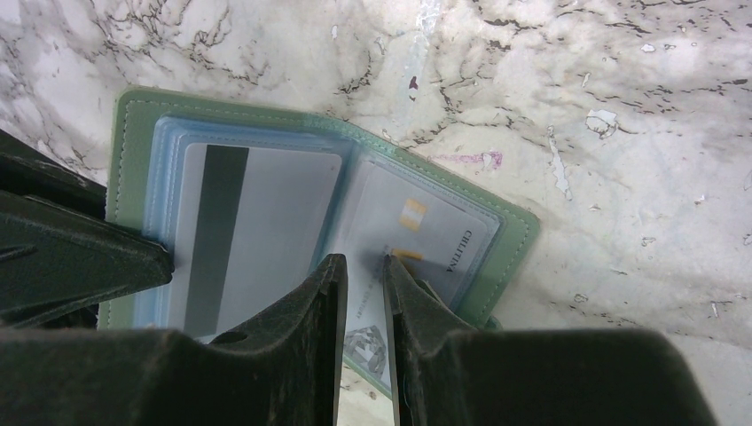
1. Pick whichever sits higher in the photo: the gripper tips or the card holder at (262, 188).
The card holder at (262, 188)
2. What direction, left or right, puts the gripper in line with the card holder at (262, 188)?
Left
